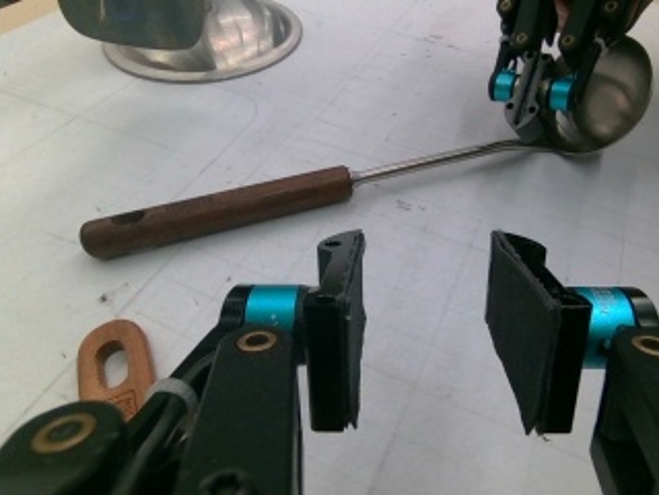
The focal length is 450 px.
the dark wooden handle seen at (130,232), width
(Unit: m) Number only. 0.017
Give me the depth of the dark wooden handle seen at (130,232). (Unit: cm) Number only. 19.8
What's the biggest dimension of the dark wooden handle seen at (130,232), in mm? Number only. 124
